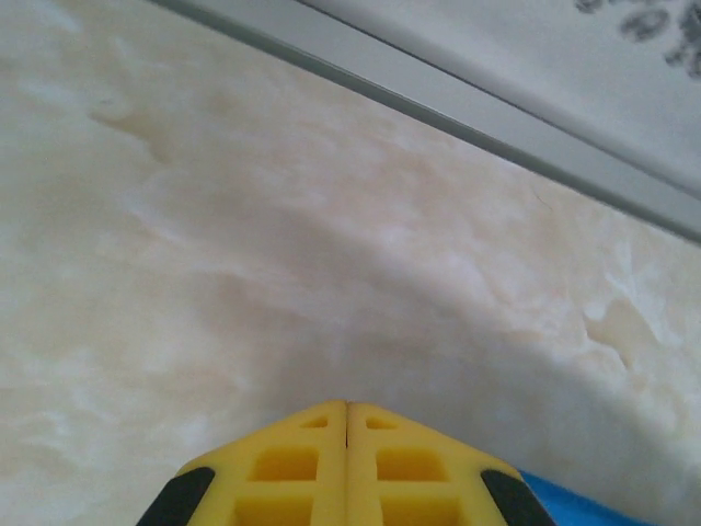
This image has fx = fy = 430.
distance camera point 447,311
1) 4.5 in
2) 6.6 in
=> 2) 6.6 in
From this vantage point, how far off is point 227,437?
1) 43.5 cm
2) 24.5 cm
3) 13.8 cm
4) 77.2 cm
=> 3) 13.8 cm
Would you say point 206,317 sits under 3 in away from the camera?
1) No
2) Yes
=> 1) No
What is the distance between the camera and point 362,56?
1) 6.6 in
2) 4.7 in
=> 1) 6.6 in
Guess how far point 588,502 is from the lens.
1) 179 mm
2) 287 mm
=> 1) 179 mm
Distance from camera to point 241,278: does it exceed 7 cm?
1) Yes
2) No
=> 1) Yes
